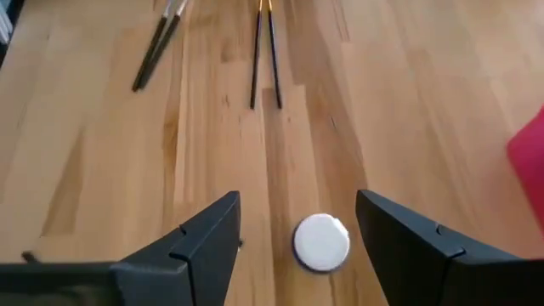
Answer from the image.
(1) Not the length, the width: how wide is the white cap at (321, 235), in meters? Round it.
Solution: 0.03 m.
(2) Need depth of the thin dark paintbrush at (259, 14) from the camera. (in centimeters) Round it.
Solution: 32 cm.
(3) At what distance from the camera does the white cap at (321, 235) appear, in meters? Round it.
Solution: 0.14 m.
